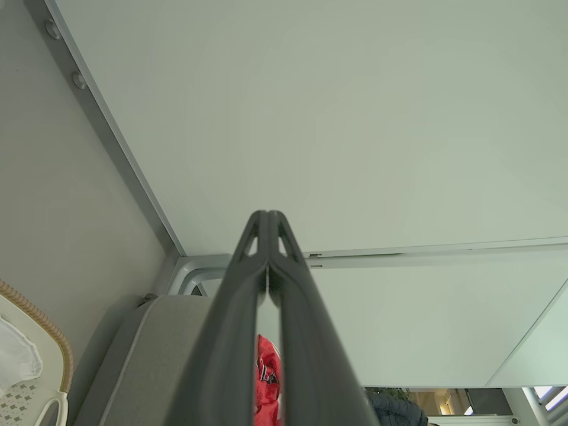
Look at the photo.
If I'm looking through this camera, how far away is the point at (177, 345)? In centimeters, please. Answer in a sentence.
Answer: Along the camera's viewing axis, the point at (177, 345) is 59.2 cm out.
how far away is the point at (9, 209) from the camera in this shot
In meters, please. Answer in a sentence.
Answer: The estimated depth of the point at (9, 209) from the camera is 0.441 m.
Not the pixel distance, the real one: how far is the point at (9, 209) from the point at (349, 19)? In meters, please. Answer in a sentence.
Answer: Measured in 3D, the distance from the point at (9, 209) to the point at (349, 19) is 0.669 m.
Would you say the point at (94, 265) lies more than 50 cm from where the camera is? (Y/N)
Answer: Y
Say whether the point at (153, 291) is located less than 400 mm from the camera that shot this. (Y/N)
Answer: N
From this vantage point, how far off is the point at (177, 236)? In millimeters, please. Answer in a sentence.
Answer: Seen from the camera, the point at (177, 236) lies at a depth of 815 mm.
